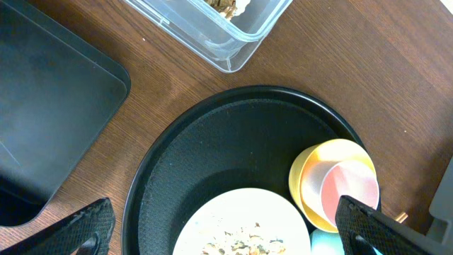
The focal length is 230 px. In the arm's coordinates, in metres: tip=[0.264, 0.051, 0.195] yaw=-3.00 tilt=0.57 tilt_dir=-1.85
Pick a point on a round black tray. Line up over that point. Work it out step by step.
Round black tray: pixel (227, 149)
Spot straight below the gripper: (184, 163)
Offset right in the picture ≈ 0.056 m
Offset up in the picture ≈ 0.018 m
Picture right, in the arm's axes = (cos(yaw), sin(yaw)) = (cos(-3.00), sin(-3.00)) = (-0.990, -0.141)
Picture up, in the arm's axes = (-sin(yaw), cos(yaw)) = (0.141, -0.990)
Move = offset right × picture right + offset up × picture up = 0.056 × (-0.990, -0.141) + 0.018 × (0.141, -0.990) = (-0.053, -0.026) m
New position = tip + move = (0.264, 0.051) + (-0.053, -0.026) = (0.211, 0.025) m
Length of the move = √((-0.053)² + (-0.026)²) = 0.059 m
Already lined up (within 0.02 m)? 0.059 ≥ 0.02, so no
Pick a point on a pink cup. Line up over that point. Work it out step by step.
Pink cup: pixel (335, 179)
Spot straight below the gripper: (184, 163)
Offset right in the picture ≈ 0.154 m
Offset up in the picture ≈ -0.011 m
Picture right, in the arm's axes = (cos(yaw), sin(yaw)) = (cos(-3.00), sin(-3.00)) = (-0.990, -0.141)
Picture up, in the arm's axes = (-sin(yaw), cos(yaw)) = (0.141, -0.990)
Move = offset right × picture right + offset up × picture up = 0.154 × (-0.990, -0.141) + (-0.011) × (0.141, -0.990) = (-0.154, -0.011) m
New position = tip + move = (0.264, 0.051) + (-0.154, -0.011) = (0.110, 0.040) m
Length of the move = √((-0.154)² + (-0.011)²) = 0.154 m
Already lined up (within 0.02 m)? 0.154 ≥ 0.02, so no
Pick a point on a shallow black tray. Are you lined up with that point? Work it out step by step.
Shallow black tray: pixel (65, 85)
Spot straight below the gripper: (184, 163)
Offset right in the picture ≈ -0.138 m
Offset up in the picture ≈ 0.089 m
Picture right, in the arm's axes = (cos(yaw), sin(yaw)) = (cos(-3.00), sin(-3.00)) = (-0.990, -0.141)
Picture up, in the arm's axes = (-sin(yaw), cos(yaw)) = (0.141, -0.990)
Move = offset right × picture right + offset up × picture up = -0.138 × (-0.990, -0.141) + 0.089 × (0.141, -0.990) = (0.149, -0.069) m
New position = tip + move = (0.264, 0.051) + (0.149, -0.069) = (0.413, -0.018) m
Length of the move = √(0.149² + (-0.069)²) = 0.164 m
Lined up (within 0.02 m)? 0.164 ≥ 0.02, so no
